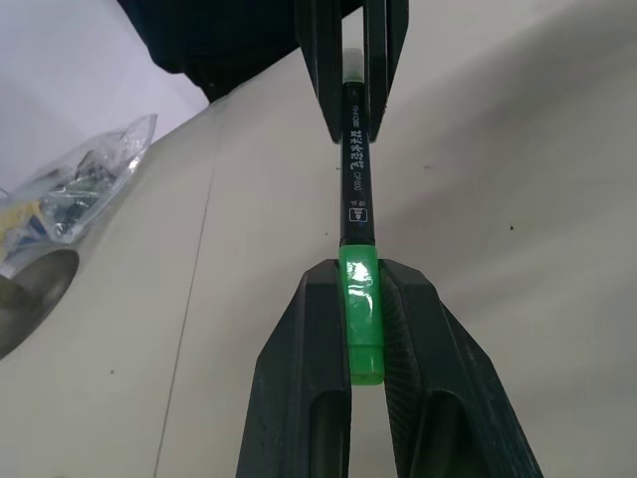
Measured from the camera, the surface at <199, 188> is 0.45 m away.
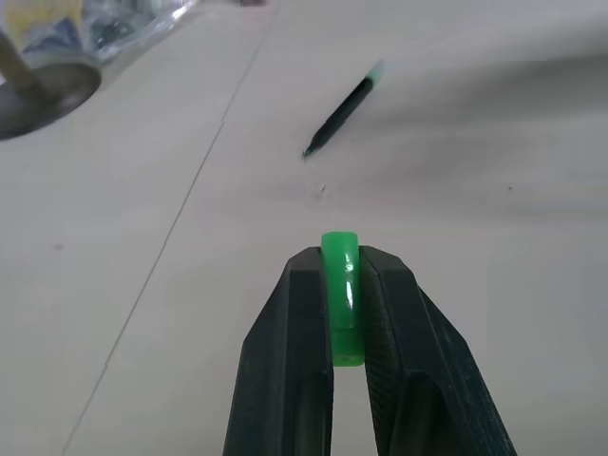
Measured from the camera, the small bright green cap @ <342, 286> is 0.09 m away.
